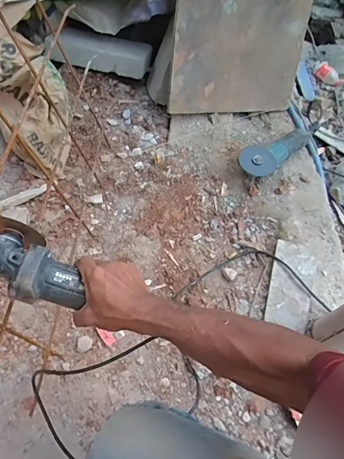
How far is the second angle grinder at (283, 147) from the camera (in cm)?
109.3
